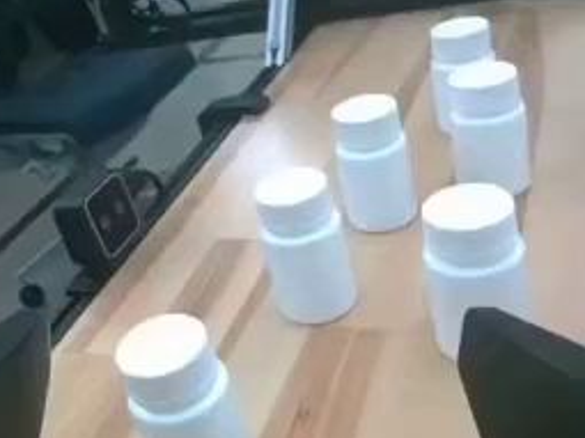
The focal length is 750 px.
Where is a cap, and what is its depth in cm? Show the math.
Pixel: (471, 230)
Opposite edges: (423, 224), (515, 224)
Size in pixels = 515 - 423 = 92 px
True size ~ 3.4 cm
Depth = focal length * true size / size in pixels = 750 * 3.4 / 92 = 27.7 cm
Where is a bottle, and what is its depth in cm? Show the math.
Pixel: (175, 377)
Opposite edges: (139, 430), (233, 393)
Size in pixels = sqrt((233 - 139)**2 + (430 - 393)**2) = 101 px
True size ~ 3.7 cm
Depth = focal length * true size / size in pixels = 750 * 3.7 / 101 = 27.5 cm
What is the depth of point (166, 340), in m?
0.277
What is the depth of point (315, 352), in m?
0.354
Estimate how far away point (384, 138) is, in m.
0.397
